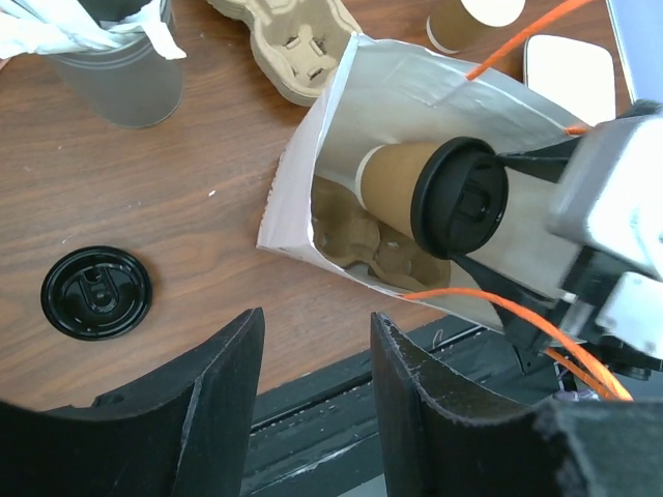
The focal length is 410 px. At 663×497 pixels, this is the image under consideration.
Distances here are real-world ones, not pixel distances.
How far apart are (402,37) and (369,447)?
508 millimetres

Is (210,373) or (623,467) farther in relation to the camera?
(210,373)

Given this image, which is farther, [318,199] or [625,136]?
[318,199]

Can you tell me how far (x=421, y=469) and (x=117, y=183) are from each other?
0.43m

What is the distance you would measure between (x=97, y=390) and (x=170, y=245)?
0.531 feet

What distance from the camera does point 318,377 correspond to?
1.539ft

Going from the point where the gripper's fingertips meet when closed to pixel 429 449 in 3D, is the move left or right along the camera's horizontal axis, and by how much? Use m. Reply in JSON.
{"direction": "right", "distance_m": 0.021}

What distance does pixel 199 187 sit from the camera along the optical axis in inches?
17.10

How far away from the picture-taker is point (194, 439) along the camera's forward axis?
7.5 cm

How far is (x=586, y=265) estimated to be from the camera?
0.410 ft

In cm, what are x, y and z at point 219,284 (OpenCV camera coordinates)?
(-13.0, 3.5, 43.9)

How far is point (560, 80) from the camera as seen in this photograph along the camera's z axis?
1.774 ft

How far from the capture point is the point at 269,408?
1.484 feet

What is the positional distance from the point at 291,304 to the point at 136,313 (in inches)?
6.30

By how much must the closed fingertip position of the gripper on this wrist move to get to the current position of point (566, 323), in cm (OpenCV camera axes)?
(10.7, 0.7, 2.5)

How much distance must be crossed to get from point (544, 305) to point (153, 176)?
0.39 metres

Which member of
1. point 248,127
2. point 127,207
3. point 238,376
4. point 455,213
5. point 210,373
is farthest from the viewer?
point 248,127

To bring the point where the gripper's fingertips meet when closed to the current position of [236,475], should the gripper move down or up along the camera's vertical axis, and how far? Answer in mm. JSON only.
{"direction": "down", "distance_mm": 37}

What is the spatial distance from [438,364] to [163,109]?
0.41 m

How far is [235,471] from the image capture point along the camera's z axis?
0.355 ft

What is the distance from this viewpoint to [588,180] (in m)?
0.13

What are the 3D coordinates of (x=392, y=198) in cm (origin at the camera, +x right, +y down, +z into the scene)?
(3.9, -3.9, 29.4)

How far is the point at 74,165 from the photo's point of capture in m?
0.40

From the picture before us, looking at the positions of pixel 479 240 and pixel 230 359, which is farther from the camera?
pixel 479 240

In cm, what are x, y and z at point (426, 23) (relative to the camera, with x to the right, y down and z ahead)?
(11.4, -29.5, 51.7)

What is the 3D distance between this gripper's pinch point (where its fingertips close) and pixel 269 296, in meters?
0.32

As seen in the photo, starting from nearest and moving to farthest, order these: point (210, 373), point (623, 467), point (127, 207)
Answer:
point (623, 467) → point (210, 373) → point (127, 207)
